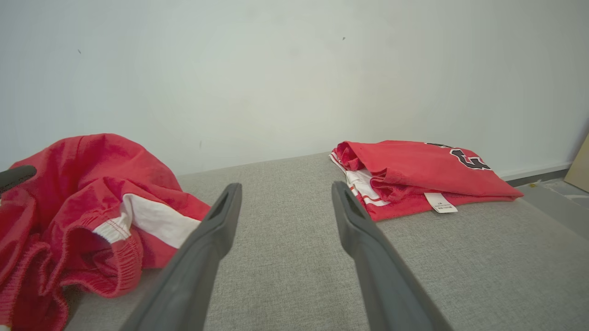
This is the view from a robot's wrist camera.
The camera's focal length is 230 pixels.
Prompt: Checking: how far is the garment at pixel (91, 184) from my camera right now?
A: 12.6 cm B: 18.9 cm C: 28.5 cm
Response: B: 18.9 cm

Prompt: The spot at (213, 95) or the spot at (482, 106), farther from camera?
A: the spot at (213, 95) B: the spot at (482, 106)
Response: B: the spot at (482, 106)

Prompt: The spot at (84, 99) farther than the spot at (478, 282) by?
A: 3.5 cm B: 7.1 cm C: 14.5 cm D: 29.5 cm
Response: D: 29.5 cm

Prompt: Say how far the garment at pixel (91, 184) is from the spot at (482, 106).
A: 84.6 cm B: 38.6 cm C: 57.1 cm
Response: A: 84.6 cm

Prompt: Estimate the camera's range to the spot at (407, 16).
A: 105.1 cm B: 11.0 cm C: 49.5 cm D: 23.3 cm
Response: C: 49.5 cm

